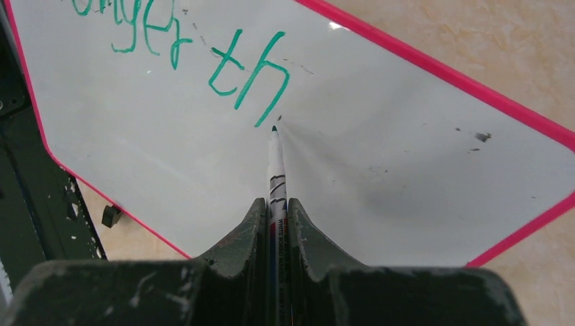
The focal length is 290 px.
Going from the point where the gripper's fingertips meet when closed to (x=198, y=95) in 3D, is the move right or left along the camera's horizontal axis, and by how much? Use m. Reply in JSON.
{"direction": "left", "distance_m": 0.060}

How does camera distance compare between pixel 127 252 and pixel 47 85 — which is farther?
pixel 127 252

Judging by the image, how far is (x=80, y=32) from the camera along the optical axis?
22.9cm

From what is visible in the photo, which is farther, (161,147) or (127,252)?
(127,252)

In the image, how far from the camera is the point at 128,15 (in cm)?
20.1

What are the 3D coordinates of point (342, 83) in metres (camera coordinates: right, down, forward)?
(0.030, -0.045, 0.163)

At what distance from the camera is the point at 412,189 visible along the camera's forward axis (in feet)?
0.578

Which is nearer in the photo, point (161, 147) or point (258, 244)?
point (258, 244)

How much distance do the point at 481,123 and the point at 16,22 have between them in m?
0.372

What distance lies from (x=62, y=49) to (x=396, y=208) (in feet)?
0.984

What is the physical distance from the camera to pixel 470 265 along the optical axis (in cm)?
18.3

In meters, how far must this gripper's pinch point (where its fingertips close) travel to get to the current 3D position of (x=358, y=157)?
0.063

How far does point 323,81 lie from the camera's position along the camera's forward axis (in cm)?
16.7

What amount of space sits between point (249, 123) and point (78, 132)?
21.7cm

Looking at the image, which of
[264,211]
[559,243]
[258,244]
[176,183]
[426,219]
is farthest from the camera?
[559,243]

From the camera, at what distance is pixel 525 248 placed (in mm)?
350

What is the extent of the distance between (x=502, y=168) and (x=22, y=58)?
407 millimetres

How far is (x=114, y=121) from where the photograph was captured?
0.880 feet

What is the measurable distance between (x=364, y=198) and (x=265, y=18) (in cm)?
12.5

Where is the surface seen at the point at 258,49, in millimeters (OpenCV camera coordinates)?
(-17, -69, 173)

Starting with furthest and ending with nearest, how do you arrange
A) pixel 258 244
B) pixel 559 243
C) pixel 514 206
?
pixel 559 243, pixel 514 206, pixel 258 244

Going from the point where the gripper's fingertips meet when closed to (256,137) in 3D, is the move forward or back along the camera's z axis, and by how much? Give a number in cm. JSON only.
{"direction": "forward", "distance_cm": 5.8}

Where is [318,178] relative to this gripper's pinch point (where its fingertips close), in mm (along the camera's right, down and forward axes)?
(25, -11, 53)

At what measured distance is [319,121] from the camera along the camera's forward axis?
0.181m

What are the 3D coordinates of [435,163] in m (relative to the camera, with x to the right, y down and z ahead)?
(0.082, -0.001, 0.163)

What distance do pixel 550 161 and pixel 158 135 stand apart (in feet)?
0.865

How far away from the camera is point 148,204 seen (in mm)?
316
